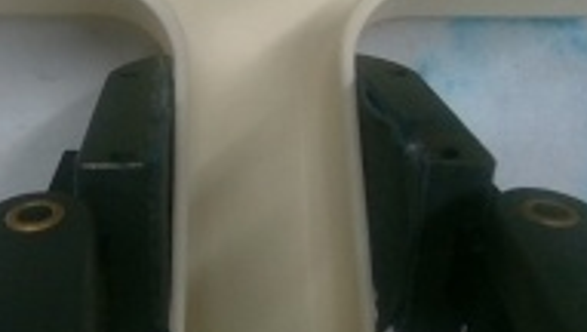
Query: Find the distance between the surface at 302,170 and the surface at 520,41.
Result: 4.9 centimetres.
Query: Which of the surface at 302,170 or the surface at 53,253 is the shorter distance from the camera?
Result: The surface at 53,253.
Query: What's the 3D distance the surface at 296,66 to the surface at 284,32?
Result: 0.6 centimetres.
